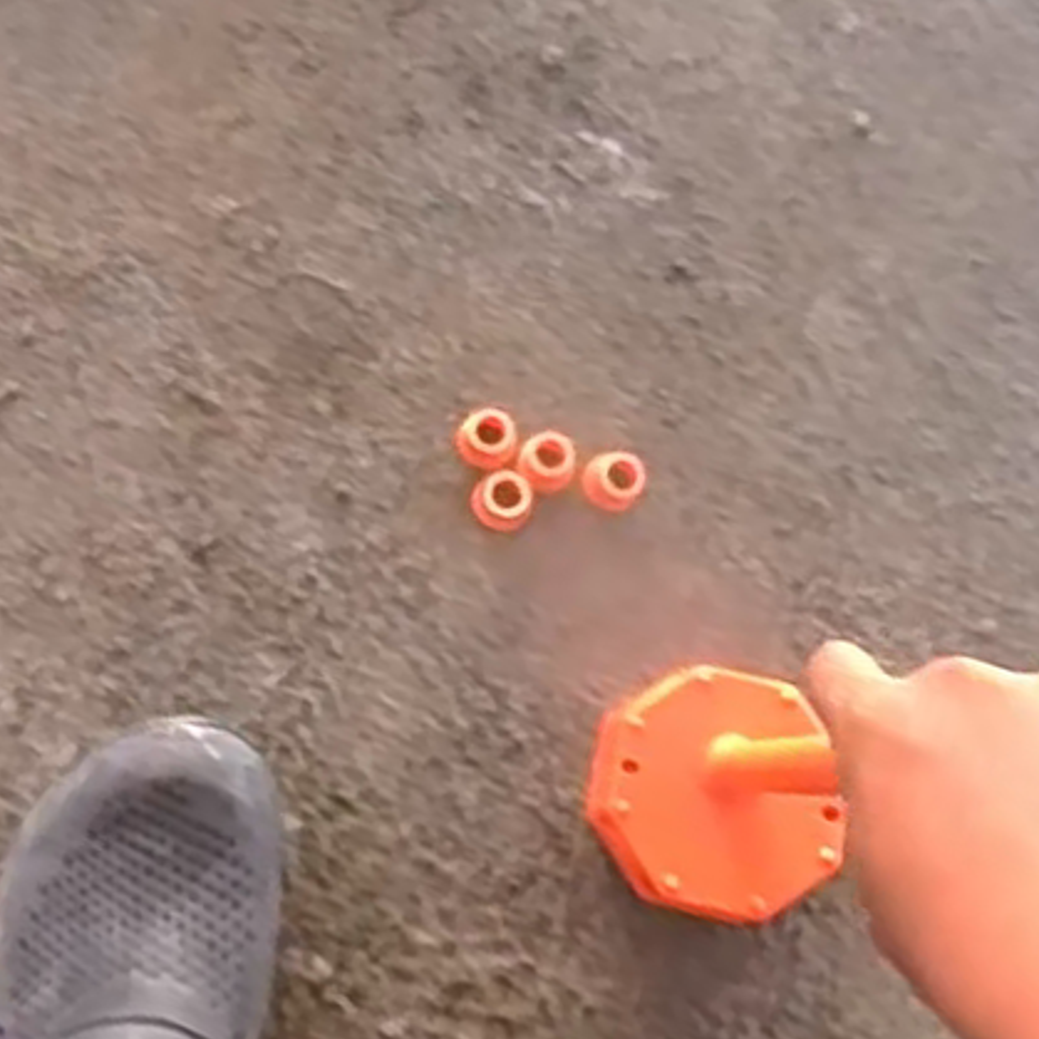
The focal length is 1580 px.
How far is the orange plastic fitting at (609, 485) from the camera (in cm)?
73.9
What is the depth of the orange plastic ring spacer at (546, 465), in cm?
73.6
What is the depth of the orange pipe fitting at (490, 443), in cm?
74.1
